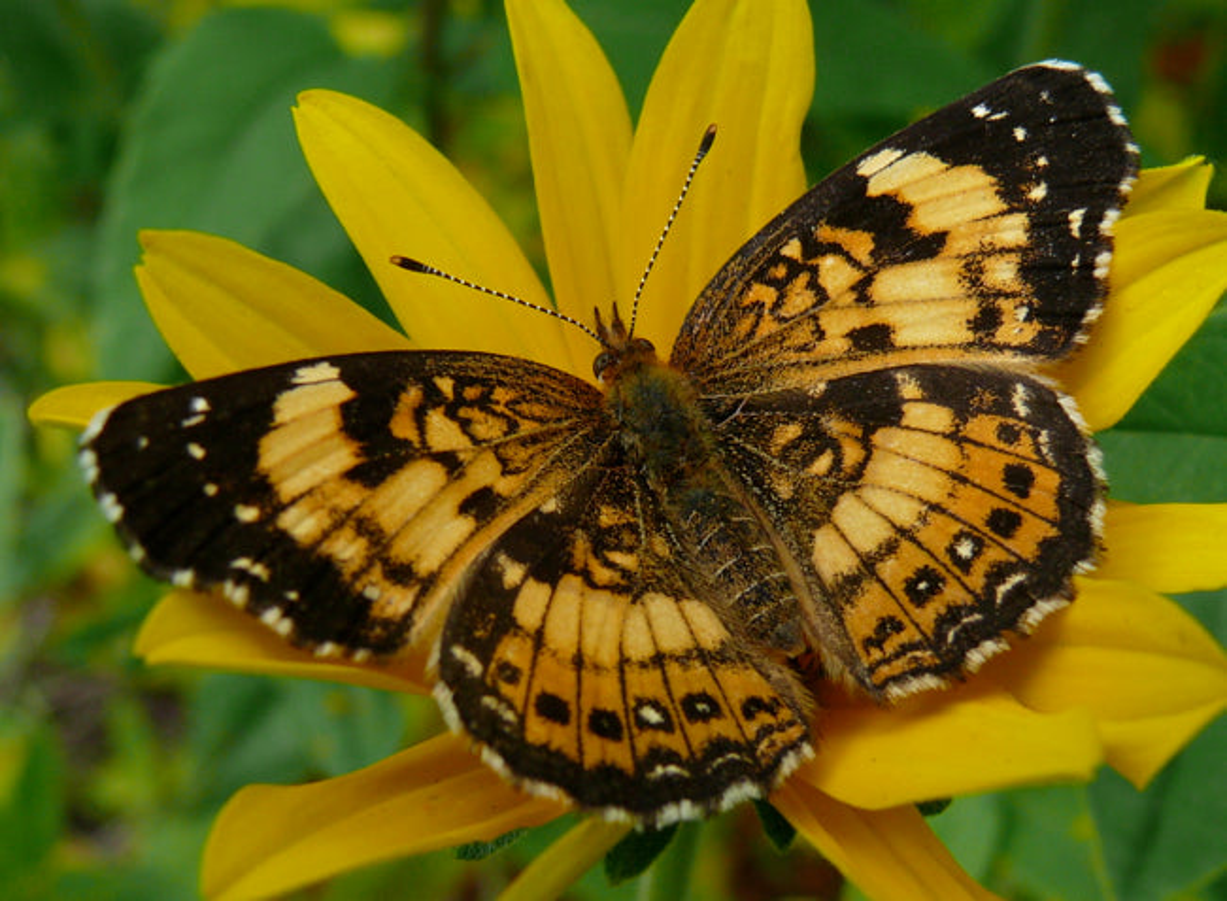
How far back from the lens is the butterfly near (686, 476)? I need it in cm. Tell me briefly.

The butterfly near (686, 476) appears at a camera distance of 10.2 cm.

